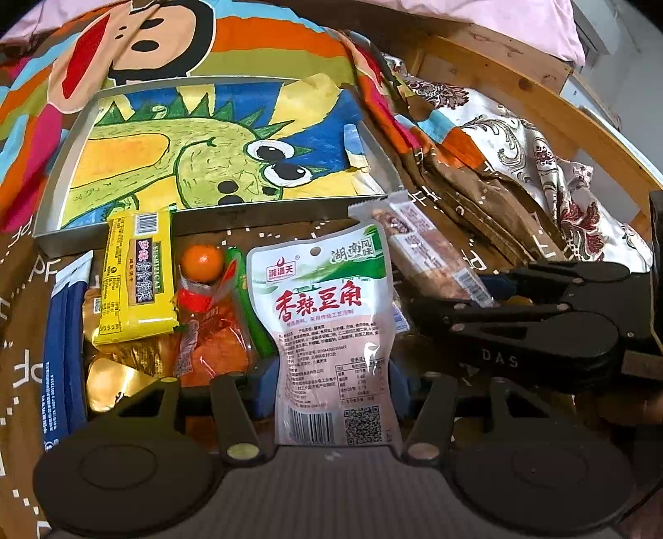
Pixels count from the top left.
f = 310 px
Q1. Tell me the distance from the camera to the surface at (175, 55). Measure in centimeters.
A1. 32.4 cm.

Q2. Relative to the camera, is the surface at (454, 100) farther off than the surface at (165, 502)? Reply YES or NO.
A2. YES

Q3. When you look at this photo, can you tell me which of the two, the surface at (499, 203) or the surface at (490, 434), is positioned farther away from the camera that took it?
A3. The surface at (499, 203), it's more distant.

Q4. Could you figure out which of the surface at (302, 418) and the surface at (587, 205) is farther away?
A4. Probably the surface at (587, 205).

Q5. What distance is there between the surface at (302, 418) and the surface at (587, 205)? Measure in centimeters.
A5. Approximately 36.5 cm.

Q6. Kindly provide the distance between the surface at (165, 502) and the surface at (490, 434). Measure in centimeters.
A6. Best guess: 7.0 cm.

